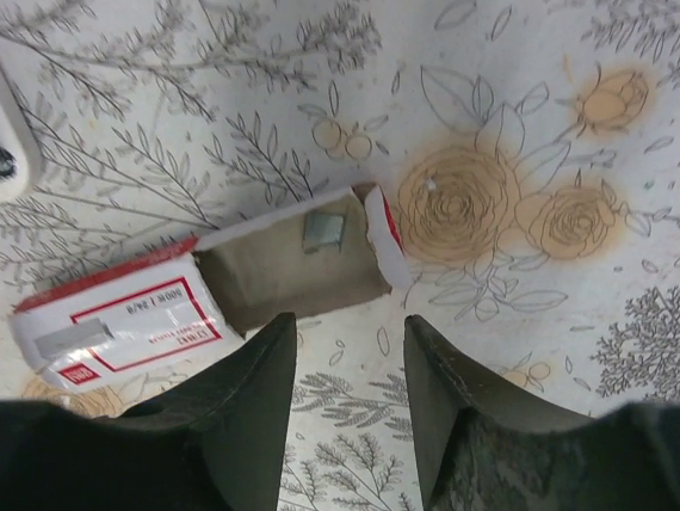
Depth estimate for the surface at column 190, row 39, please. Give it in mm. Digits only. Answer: 136
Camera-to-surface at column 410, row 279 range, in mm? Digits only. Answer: 163
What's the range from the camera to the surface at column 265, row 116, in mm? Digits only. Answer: 144
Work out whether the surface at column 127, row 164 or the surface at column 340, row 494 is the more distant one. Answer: surface at column 340, row 494
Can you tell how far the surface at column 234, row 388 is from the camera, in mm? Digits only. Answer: 85
